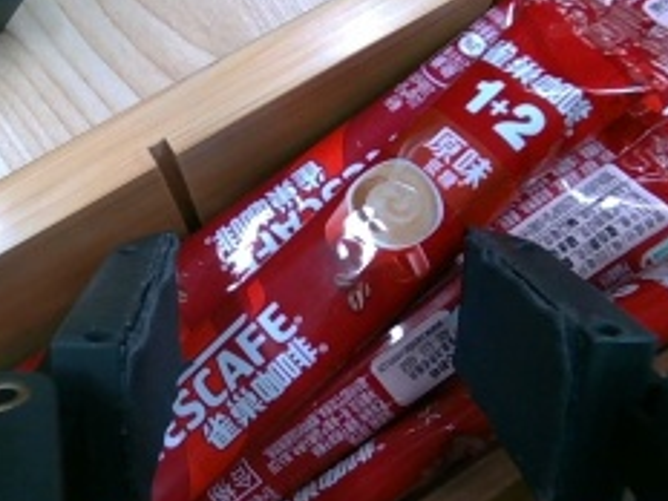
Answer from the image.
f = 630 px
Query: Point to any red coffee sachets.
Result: (378, 220)
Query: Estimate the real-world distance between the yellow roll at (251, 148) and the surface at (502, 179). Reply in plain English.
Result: I don't see a yellow roll.
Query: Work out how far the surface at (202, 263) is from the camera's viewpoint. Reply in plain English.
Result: Approximately 4.4 inches.
